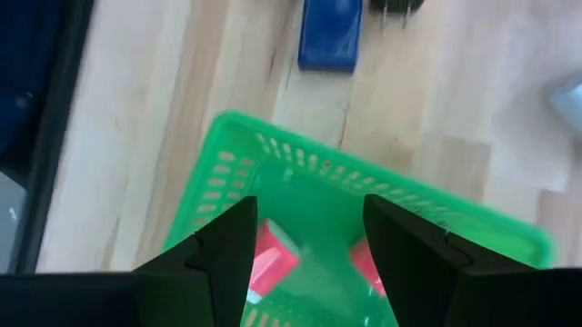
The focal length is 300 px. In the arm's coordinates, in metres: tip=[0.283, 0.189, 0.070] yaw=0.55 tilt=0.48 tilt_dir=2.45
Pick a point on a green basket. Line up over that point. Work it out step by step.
Green basket: at (310, 182)
Where the gripper would land: (327, 202)
Gap right in the picture ≈ -0.010 m
Gap up in the picture ≈ 0.012 m
Picture right, in the arm's axes = (cos(yaw), sin(yaw)) = (cos(0.55), sin(0.55)) = (0.853, 0.523)
Picture up, in the arm's axes = (-sin(yaw), cos(yaw)) = (-0.523, 0.853)
Move = gap right × picture right + gap up × picture up = -0.010 × (0.853, 0.523) + 0.012 × (-0.523, 0.853) = (-0.015, 0.005) m
New position = tip + move = (0.283, 0.189) + (-0.015, 0.005) = (0.268, 0.194) m
Distance to move = √((-0.015)² + 0.005²) = 0.016 m
Lined up before moving (within 0.02 m)? 0.016 < 0.02, so yes
